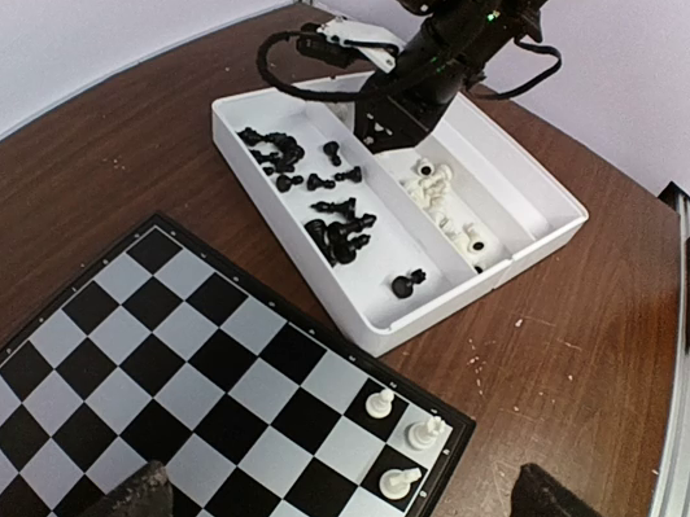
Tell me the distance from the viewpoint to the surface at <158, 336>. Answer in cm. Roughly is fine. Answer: 26 centimetres
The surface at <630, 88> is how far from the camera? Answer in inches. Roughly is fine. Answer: 20 inches
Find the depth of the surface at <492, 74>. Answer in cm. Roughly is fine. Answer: 61 centimetres
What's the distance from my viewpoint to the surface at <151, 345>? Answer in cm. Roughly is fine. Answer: 25 centimetres
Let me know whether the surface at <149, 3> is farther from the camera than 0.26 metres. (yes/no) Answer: yes
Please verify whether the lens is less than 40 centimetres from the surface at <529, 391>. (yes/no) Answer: yes
